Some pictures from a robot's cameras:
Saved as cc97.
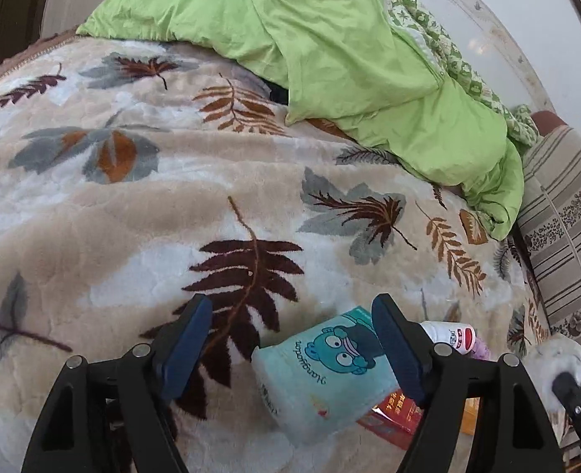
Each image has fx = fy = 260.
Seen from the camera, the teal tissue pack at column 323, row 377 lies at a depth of 10cm.
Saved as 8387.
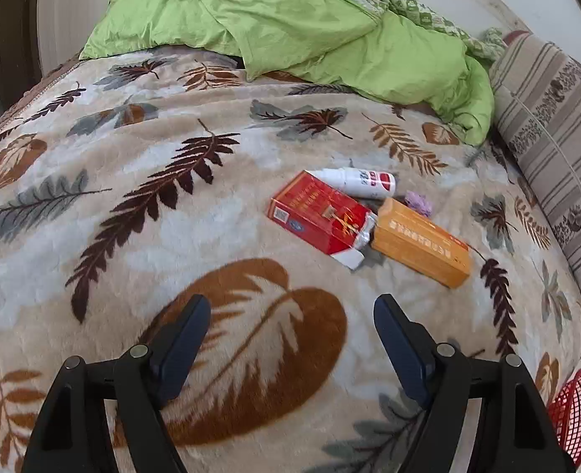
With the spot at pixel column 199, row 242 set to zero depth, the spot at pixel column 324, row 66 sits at 27cm.
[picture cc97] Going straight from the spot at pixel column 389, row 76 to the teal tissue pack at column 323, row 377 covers 42cm.
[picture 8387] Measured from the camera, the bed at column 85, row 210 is 17cm away.
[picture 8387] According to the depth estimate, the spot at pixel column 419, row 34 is 45cm from the camera.
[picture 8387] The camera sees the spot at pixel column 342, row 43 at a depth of 42cm.
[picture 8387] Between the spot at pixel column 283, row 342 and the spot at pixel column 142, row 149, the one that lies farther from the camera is the spot at pixel column 142, row 149.
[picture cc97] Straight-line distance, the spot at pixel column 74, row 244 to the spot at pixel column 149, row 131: 12cm.
